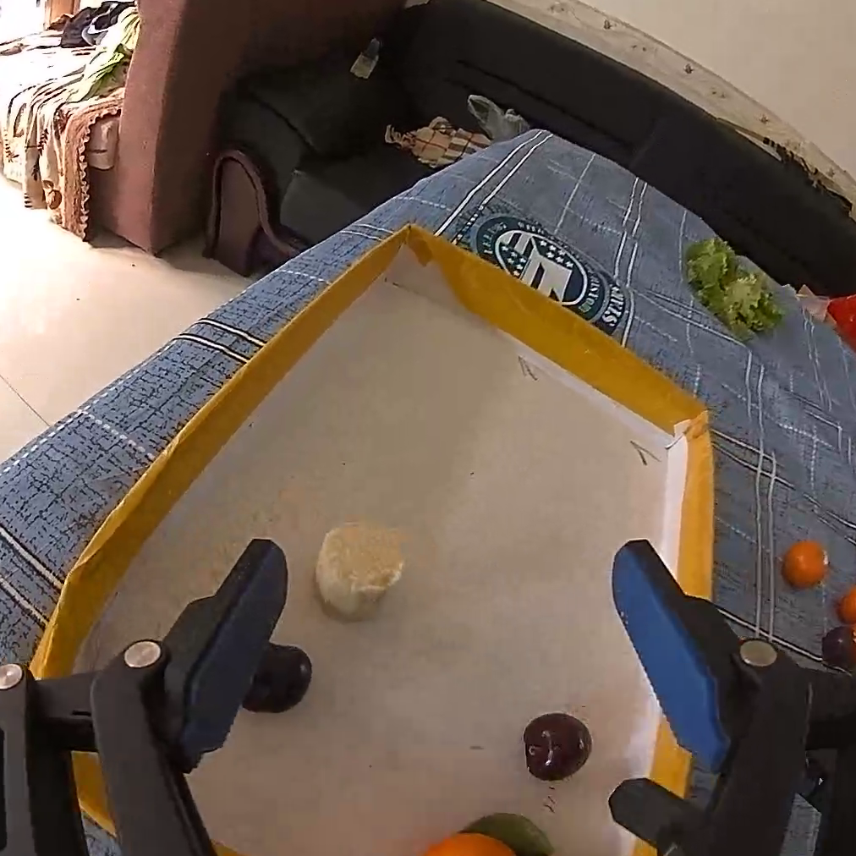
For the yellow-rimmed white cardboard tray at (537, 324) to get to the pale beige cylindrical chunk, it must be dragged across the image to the left.
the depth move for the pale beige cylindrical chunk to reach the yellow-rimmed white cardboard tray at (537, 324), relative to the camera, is farther
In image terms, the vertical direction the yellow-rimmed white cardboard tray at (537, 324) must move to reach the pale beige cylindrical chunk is down.
